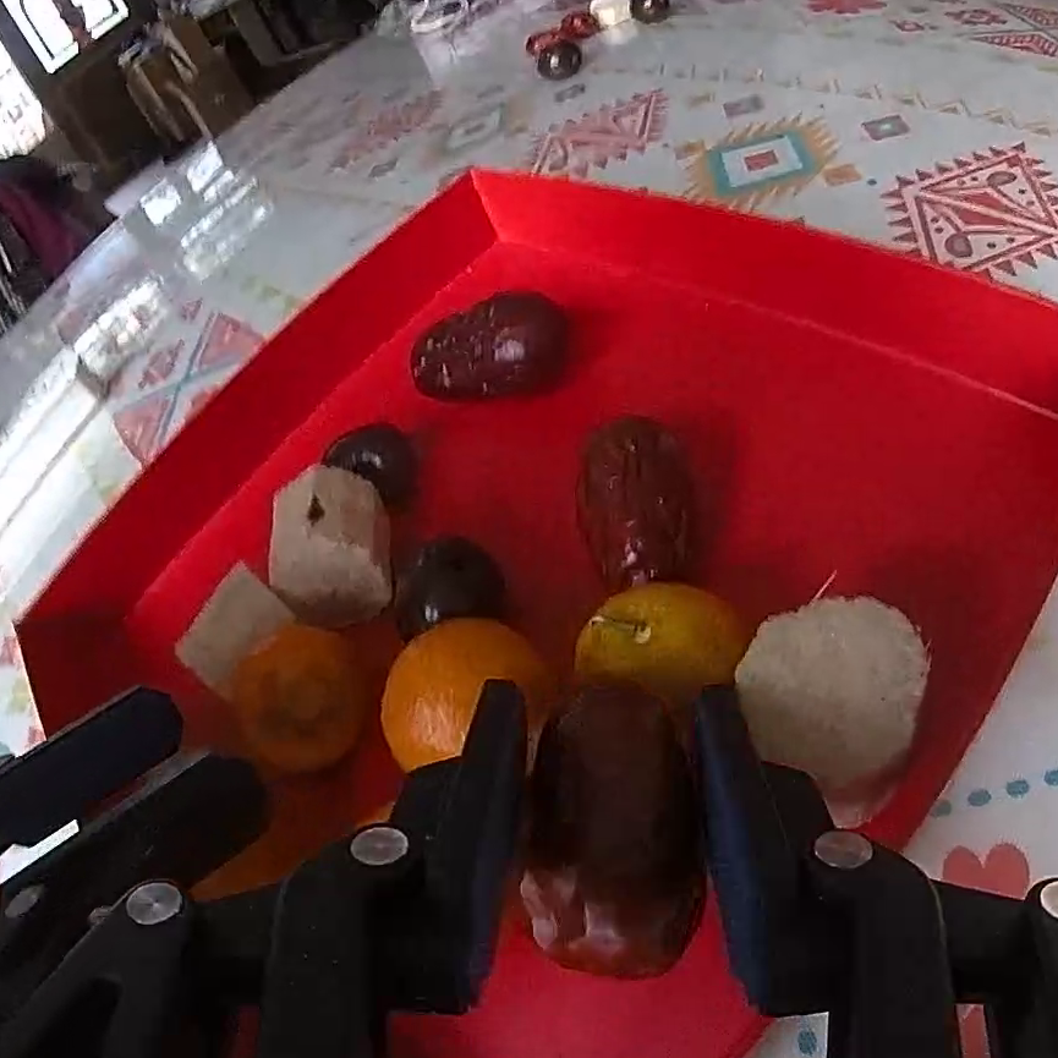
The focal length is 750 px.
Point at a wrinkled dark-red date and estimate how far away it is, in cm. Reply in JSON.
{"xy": [505, 346], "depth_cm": 20.4}
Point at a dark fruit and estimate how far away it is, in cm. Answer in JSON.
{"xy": [451, 579], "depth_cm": 16.3}
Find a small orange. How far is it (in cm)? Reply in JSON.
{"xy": [438, 678], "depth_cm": 13.4}
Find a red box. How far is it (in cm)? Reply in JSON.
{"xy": [900, 429], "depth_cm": 17.6}
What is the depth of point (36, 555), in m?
0.278
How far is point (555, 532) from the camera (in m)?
0.189
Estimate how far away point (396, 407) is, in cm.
23.9
